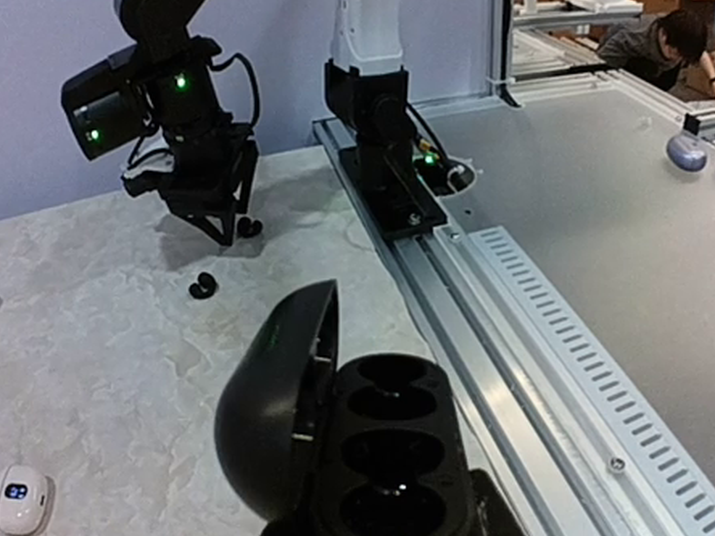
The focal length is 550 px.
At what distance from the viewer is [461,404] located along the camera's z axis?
38.3cm

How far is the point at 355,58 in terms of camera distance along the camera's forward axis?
481mm

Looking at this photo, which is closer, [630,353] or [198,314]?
[630,353]

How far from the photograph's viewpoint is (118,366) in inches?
17.23

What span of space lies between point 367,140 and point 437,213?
102 mm

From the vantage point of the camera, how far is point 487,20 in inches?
29.00

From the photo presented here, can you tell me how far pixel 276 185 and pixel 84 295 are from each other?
258mm

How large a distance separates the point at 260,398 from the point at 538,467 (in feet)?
1.009

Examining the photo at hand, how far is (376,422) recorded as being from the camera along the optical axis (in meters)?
0.093

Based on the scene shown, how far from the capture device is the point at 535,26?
1.111m

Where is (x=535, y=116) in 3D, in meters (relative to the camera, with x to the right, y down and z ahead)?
(0.256, -0.215, 0.737)

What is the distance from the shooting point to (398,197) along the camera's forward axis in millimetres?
575

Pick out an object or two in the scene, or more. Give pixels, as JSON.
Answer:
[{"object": "open black charging case", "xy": [364, 464]}]

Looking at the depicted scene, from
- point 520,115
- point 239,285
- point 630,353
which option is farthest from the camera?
point 520,115

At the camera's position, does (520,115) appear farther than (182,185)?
Yes

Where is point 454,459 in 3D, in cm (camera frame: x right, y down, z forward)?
(1.6, 3.2, 8.5)

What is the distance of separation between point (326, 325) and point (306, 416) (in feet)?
0.080

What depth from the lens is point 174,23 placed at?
379 millimetres
